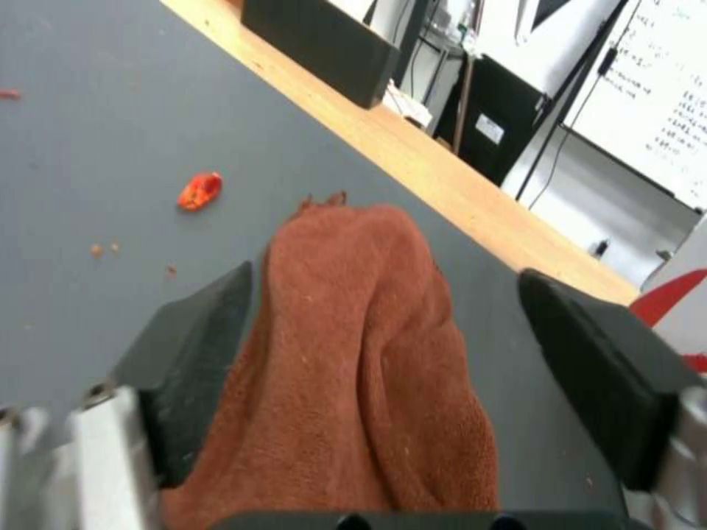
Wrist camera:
The straight-line distance between the spot at pixel (109,423) and the towel at (368,367) is 10.0cm.
The camera depth at the towel at (368,367) is 15.0cm.
Between the spot at pixel (355,394) and the spot at pixel (131,230), the distance is 13.1cm.
When the spot at pixel (241,430) and the spot at pixel (355,394) are compared by camera distance, the farther is the spot at pixel (355,394).
Along the camera's viewing axis, the spot at pixel (353,138) is 42.0cm out.
The distance between the lens and the spot at pixel (560,316) is 10.6cm.
